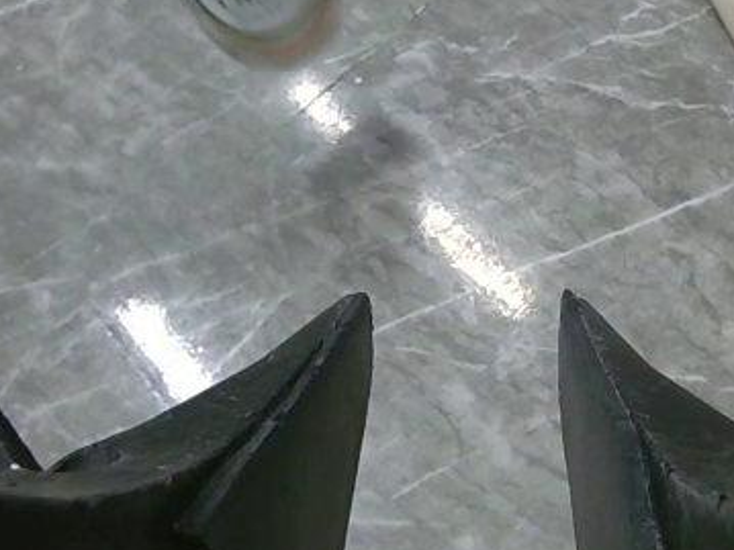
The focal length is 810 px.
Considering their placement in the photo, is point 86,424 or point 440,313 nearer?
point 440,313

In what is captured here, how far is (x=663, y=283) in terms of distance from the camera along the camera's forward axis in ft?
1.272

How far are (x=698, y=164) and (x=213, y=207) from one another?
0.262 metres

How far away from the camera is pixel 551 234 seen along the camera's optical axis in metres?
0.407

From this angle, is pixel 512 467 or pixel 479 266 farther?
pixel 479 266

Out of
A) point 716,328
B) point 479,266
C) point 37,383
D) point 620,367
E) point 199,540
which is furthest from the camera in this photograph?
point 37,383

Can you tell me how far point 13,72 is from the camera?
19.98 inches

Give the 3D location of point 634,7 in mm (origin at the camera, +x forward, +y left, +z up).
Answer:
(430, -151, 152)

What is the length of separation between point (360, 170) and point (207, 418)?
35.4cm

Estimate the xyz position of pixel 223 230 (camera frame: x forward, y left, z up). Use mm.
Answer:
(449, 76, 25)

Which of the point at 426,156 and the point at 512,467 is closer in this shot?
the point at 512,467

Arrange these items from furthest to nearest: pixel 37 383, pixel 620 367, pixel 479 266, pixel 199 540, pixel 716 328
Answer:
pixel 37 383, pixel 479 266, pixel 716 328, pixel 620 367, pixel 199 540

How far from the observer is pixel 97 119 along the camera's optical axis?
486 mm

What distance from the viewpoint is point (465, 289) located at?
0.410m

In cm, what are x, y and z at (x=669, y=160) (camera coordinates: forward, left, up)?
(40.3, -15.9, 6.0)

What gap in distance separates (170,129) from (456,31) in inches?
6.78

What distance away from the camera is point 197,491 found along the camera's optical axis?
0.073 m

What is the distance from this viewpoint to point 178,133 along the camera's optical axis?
47.1 centimetres

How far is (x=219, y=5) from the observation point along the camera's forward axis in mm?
320

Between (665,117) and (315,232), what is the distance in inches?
7.76

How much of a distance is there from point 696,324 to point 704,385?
3.0cm

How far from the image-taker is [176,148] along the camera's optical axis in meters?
0.469

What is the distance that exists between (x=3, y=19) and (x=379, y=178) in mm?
267
